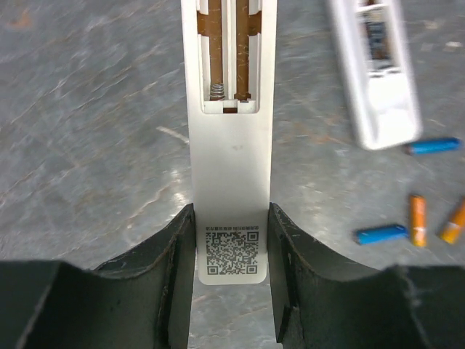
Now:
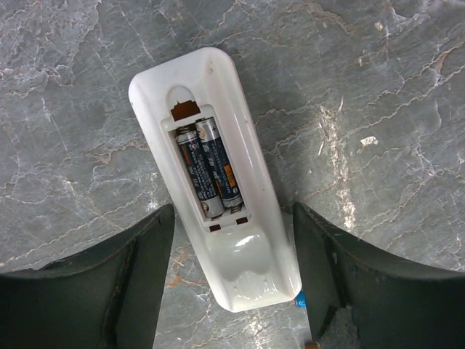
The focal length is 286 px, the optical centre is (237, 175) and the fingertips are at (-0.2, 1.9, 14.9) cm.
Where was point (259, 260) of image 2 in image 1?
[403, 100]
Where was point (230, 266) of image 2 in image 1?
[382, 105]
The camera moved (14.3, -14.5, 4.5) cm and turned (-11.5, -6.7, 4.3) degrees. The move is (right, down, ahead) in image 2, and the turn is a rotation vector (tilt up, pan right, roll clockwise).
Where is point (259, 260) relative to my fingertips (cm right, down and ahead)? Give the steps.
Match in image 1: (403, 100)
Lens distortion: small
With the camera's turn undone = (403, 100) rotated by (11.5, 6.7, -4.3) degrees = (459, 8)
Parallax in y = 8 - 260 = -252 px
Pixels from centre = 8 - 175 = -167 px
Depth = (focal length × move down - pixels from centre × move ahead) / parallax = (286 × (-14.5) - (-167) × 4.5) / (-252) = (-4147 - (-751.5)) / (-252) = -3395.5 / (-252) = 13.5 cm
Right of the camera = (x - centre x) × depth / focal length = (259 - 237) × 13.5 / 286 = 1.0 cm
Down from the camera = (y - centre y) × depth / focal length = (260 - 175) × 13.5 / 286 = 4.0 cm
Offset = (right, down, depth) - fingertips = (1.0, 4.0, 13.5) - (-0.2, 1.9, 14.9) = (1.2, 2.1, -1.4) cm
Would closing now pinch that exact spot? maybe
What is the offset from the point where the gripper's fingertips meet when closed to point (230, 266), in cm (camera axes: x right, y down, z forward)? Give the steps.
Match in image 1: (382, 105)
Lens distortion: small
With the camera's turn undone = (382, 105) rotated by (11.5, 6.7, -4.3) degrees = (432, 18)
Parallax in y = 18 - 266 = -248 px
Pixels from centre = 18 - 175 = -157 px
Depth = (focal length × move down - pixels from centre × move ahead) / parallax = (286 × (-14.5) - (-157) × 4.5) / (-248) = (-4147 - (-706.5)) / (-248) = -3440.5 / (-248) = 13.9 cm
Right of the camera = (x - centre x) × depth / focal length = (230 - 237) × 13.9 / 286 = -0.3 cm
Down from the camera = (y - centre y) × depth / focal length = (266 - 175) × 13.9 / 286 = 4.4 cm
Offset = (right, down, depth) - fingertips = (-0.3, 4.4, 13.9) - (-0.2, 1.9, 14.9) = (-0.1, 2.5, -1.0) cm
Would closing now pinch that exact spot? maybe
